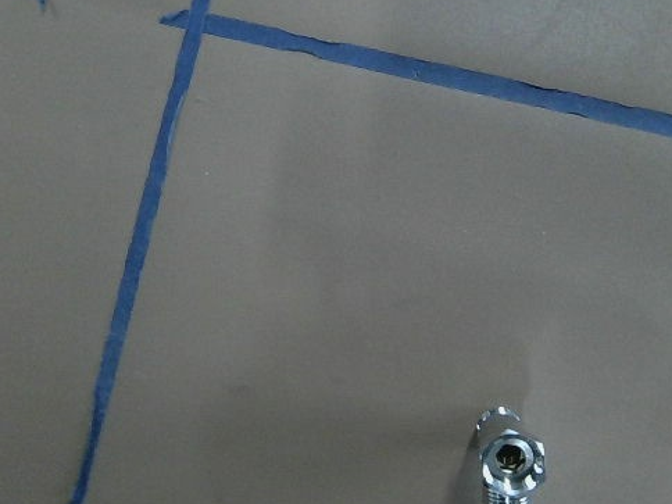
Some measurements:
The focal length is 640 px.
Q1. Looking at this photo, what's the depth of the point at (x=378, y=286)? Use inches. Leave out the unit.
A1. 12.2

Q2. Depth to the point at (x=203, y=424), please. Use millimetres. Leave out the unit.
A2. 322

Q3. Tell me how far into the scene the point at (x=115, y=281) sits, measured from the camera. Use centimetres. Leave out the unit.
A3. 33.1

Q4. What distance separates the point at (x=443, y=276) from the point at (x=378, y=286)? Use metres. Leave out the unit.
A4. 0.032

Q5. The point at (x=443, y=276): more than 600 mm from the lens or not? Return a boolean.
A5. False

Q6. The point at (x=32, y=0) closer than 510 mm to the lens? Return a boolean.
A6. True

